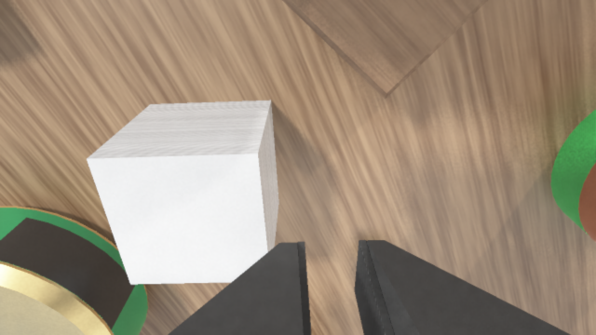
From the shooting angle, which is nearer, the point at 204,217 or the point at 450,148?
the point at 204,217

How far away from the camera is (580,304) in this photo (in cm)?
16.0

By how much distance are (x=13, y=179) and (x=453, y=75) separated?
0.158 m

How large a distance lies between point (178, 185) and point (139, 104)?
0.154ft

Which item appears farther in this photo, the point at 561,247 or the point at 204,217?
the point at 561,247

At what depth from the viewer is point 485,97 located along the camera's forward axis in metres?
0.116

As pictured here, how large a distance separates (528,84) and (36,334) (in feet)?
0.588

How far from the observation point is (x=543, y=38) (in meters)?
0.108

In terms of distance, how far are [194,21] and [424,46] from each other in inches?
2.64

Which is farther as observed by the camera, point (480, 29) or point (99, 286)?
point (99, 286)

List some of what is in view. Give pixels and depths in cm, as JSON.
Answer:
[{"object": "cube", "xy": [191, 191], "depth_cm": 8.7}, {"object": "can", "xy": [63, 278], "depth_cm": 11.8}]

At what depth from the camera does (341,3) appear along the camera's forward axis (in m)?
0.072

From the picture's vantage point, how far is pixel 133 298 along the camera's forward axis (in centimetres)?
14.2

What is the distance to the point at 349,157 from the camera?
0.127m

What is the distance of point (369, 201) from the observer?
0.136 metres

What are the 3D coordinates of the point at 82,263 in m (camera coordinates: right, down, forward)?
(-0.075, 0.034, 0.126)

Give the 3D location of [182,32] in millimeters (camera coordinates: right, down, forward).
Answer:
(-35, -40, 108)

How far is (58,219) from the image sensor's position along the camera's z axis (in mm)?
133
